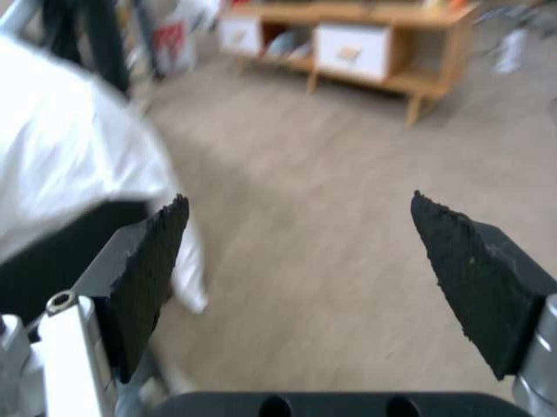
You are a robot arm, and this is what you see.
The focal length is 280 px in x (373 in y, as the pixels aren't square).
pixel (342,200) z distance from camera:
1.15 m
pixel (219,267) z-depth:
0.98 m
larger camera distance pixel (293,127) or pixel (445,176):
pixel (293,127)
